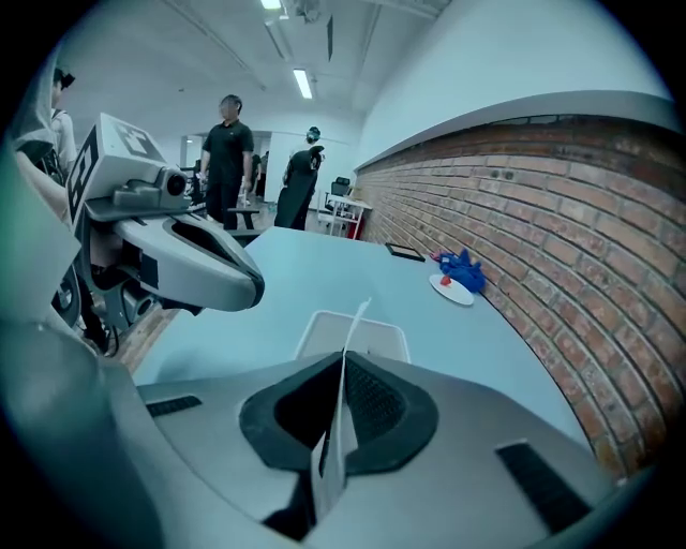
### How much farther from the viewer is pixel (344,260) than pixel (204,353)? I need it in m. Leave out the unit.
0.32

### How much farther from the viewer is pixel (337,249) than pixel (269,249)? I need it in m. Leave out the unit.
0.10

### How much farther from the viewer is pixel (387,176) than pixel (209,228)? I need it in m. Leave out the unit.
1.58

